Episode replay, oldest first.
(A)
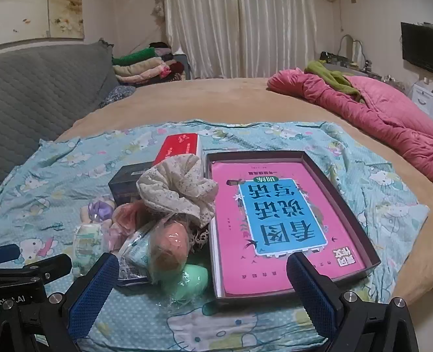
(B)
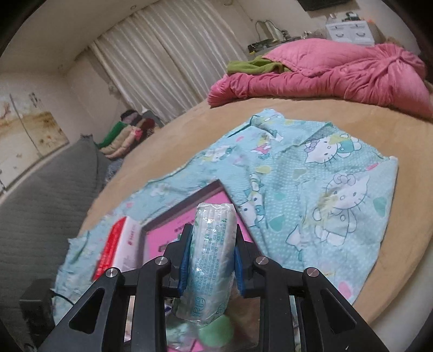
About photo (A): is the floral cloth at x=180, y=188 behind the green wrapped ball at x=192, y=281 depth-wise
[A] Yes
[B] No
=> A
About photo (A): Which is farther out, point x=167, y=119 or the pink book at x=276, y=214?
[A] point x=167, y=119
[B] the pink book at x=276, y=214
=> A
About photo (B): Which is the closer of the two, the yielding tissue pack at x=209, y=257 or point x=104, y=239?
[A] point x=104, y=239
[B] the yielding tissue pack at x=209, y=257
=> B
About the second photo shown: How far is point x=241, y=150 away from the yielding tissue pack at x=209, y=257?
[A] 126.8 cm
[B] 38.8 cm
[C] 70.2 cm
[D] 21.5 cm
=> B
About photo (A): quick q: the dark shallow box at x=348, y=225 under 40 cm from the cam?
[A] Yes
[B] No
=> A
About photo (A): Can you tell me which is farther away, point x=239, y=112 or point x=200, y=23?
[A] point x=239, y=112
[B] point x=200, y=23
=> B
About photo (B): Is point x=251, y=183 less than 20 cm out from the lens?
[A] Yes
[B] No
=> B
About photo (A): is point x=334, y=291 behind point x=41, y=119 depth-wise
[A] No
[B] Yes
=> A
